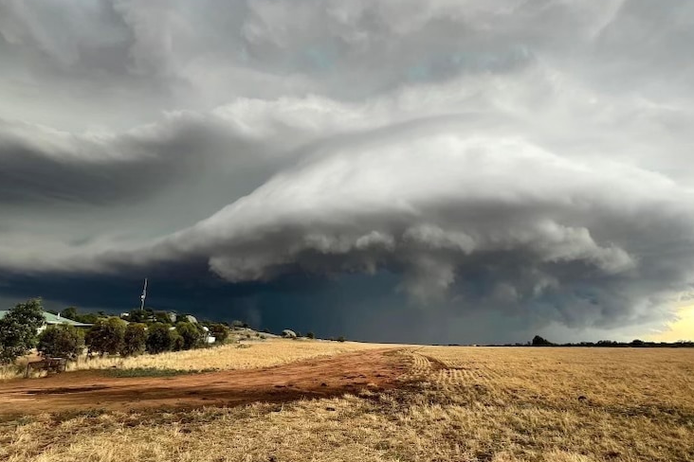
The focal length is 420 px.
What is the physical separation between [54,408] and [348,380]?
2348 centimetres

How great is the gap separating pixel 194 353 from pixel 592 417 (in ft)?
221

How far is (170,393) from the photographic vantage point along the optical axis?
29.3m

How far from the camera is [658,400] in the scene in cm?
3020

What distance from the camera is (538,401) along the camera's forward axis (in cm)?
2909

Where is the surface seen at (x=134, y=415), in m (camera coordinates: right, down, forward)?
(-10.88, 9.44, 21.26)

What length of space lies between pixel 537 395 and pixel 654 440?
1242 centimetres

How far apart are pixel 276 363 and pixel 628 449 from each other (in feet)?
163

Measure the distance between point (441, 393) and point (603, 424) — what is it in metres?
11.9

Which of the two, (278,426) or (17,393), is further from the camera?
(17,393)

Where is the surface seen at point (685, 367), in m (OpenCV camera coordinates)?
(47.27, 19.26, 62.28)

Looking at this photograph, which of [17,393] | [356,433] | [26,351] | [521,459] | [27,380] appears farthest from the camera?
[26,351]

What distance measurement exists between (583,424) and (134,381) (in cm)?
3547

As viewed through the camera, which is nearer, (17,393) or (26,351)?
(17,393)

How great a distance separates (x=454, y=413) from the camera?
2470 centimetres

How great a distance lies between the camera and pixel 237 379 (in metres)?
39.4

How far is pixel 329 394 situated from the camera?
30379 millimetres

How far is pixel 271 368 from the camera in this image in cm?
5228

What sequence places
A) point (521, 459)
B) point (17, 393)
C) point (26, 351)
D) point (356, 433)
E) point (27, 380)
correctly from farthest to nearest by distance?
point (26, 351) > point (27, 380) > point (17, 393) > point (356, 433) > point (521, 459)

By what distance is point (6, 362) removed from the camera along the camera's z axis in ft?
146

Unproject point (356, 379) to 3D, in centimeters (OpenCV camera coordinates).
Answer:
(83, 1400, 4017)

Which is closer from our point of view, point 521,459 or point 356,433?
point 521,459

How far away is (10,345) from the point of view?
147ft
